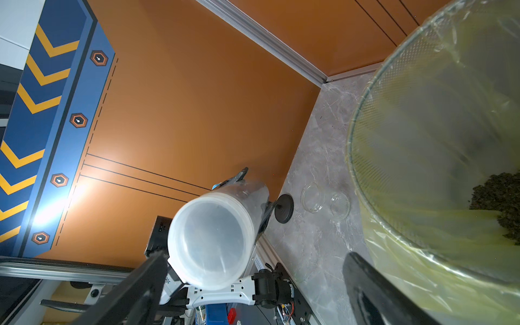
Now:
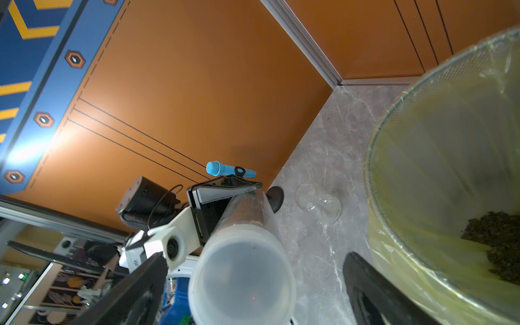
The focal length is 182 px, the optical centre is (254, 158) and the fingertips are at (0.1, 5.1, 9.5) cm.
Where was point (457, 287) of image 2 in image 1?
[445, 261]
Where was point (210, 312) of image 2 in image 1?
out of view
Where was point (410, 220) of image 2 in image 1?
[403, 202]
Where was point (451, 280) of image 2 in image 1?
[439, 255]
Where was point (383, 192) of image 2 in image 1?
[370, 181]
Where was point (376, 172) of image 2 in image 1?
[360, 163]
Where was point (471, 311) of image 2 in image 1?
[461, 281]
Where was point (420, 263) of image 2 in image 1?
[409, 244]
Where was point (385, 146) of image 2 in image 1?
[364, 136]
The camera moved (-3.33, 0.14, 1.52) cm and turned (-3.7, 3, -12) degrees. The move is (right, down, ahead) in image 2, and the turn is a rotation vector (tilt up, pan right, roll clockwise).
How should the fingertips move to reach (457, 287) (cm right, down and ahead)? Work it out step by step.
Same point in image 1: (445, 261)
Lens distortion: small
With the camera's turn undone = (445, 261) rotated by (3.7, -3, 12) degrees = (398, 275)
Shift in x = 398 - 457 = -59 px
Pixels from centre = 398 - 254 = 144 px
Depth = (focal length * move right - pixels from centre * move ahead) / shift = (182 * (-3.33) - 144 * 1.52) / (-59) = (-606.06 - 218.88) / (-59) = -824.94 / (-59) = 14.0 cm
Right of the camera ≈ 15.6 cm
Down from the camera ≈ 9.3 cm
From the fingertips = (right, down, depth) - fingertips = (15.6, 9.3, 14.0) - (0.1, 5.1, 9.5) = (15.5, 4.2, 4.5) cm
Would closing now pinch that exact spot? no
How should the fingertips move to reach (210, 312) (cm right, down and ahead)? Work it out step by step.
Same point in image 1: out of view, so can't triangulate
Depth ≈ 8.3 cm
Right of the camera ≈ -2.0 cm
Down from the camera ≈ 6.6 cm
From the fingertips = (right, down, depth) - fingertips = (-2.0, 6.6, 8.3) - (0.1, 5.1, 9.5) = (-2.1, 1.5, -1.2) cm
Would closing now pinch that exact spot? maybe
